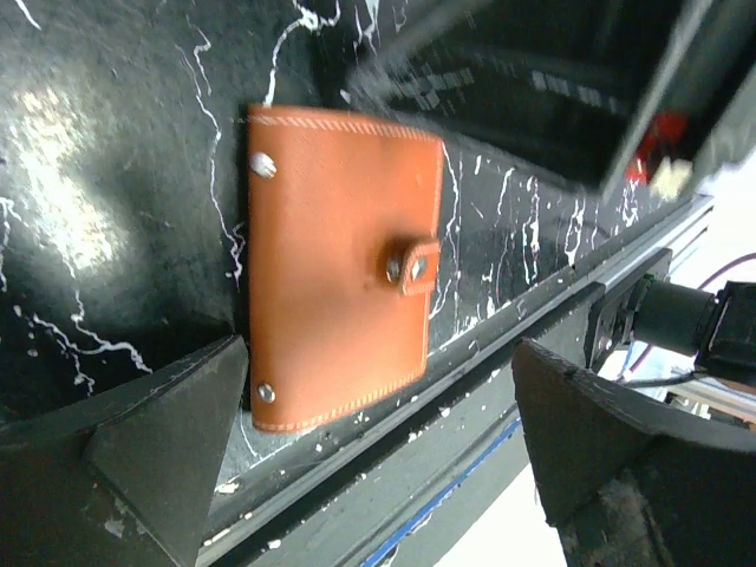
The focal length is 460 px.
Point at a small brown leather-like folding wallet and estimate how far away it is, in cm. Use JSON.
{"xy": [345, 183], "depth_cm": 14.7}
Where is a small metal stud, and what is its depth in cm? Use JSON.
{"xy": [264, 165], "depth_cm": 13.0}
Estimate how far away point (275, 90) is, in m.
0.138
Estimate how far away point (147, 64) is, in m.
0.112
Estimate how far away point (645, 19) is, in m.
0.101
